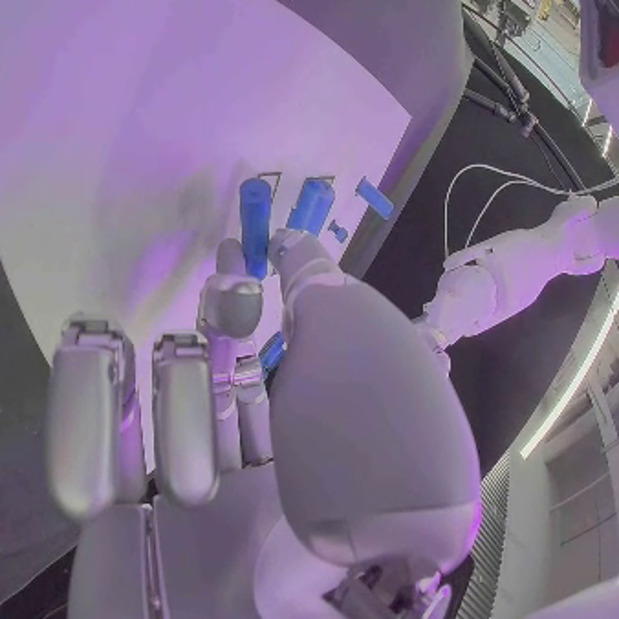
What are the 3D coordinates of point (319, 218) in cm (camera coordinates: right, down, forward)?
(0.7, -4.8, 16.0)

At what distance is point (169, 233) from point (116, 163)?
0.041 meters

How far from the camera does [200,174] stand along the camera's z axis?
0.099 m

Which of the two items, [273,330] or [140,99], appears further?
[273,330]

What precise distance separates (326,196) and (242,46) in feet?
0.296

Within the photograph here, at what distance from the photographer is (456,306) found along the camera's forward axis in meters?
0.368

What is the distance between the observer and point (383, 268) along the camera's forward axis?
849 mm

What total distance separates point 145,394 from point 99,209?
0.422 ft

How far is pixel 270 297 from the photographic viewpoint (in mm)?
252

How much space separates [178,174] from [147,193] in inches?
0.59

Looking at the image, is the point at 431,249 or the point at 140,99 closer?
the point at 140,99

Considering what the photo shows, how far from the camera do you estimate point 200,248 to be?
12.7cm

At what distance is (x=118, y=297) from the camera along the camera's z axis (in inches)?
3.73

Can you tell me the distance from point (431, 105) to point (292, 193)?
0.359 m

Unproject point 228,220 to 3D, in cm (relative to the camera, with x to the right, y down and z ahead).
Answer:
(-4.6, -4.1, 13.3)

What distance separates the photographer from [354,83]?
15.0 cm

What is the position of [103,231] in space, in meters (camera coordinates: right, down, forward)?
(-0.079, -0.025, 0.073)

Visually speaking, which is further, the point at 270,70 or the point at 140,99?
the point at 270,70

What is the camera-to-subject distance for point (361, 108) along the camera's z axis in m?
0.177

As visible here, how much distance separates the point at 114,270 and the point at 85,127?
0.053m

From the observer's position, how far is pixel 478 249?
376 millimetres

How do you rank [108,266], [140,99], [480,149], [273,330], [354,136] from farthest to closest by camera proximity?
1. [480,149]
2. [273,330]
3. [354,136]
4. [108,266]
5. [140,99]

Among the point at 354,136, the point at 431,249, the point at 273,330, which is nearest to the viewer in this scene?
the point at 354,136
